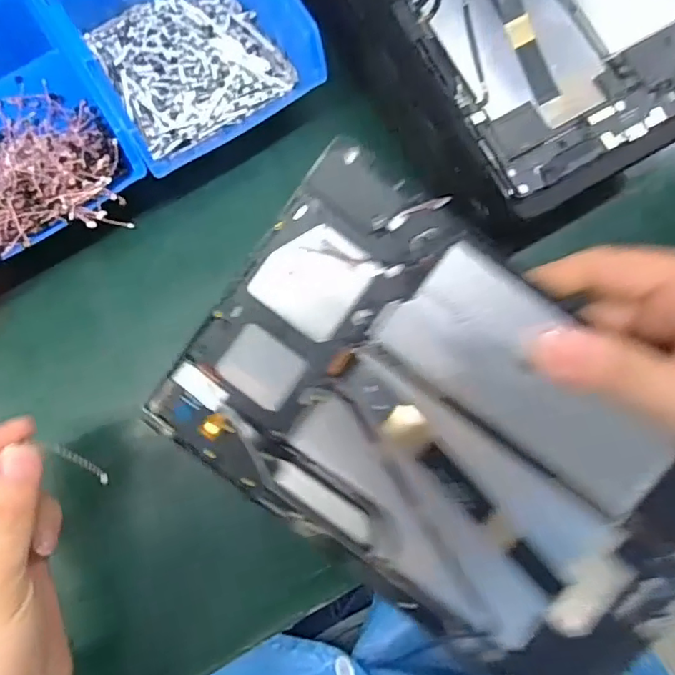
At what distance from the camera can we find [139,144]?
0.30 m

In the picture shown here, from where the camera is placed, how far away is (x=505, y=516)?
26.6cm

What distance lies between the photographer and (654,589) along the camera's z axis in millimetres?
269

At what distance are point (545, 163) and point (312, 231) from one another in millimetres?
143

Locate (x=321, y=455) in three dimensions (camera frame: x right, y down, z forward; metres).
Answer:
(-0.009, 0.053, 0.258)

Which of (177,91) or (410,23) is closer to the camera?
(410,23)

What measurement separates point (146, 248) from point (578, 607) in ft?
0.98

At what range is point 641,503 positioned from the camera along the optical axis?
26.5 centimetres

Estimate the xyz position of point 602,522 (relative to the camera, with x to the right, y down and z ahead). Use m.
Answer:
(0.113, 0.081, 0.268)

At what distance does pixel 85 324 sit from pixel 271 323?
0.16 m

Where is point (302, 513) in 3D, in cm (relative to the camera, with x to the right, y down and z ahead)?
(-1.7, 7.9, 25.8)

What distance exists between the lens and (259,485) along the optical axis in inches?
10.01

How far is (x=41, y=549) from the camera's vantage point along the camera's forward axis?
26.3cm

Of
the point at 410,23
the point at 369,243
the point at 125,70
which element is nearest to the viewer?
the point at 369,243

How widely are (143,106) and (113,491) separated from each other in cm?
24.4

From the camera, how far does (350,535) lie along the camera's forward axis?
0.26m

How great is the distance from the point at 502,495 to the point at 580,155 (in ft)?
0.59

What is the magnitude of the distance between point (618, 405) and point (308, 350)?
0.13 meters

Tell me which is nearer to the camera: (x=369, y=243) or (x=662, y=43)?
(x=369, y=243)

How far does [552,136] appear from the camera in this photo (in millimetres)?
314

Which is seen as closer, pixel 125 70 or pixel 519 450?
pixel 519 450

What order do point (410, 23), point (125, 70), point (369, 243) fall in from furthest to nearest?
point (125, 70) → point (410, 23) → point (369, 243)

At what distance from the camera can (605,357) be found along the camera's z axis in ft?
0.81
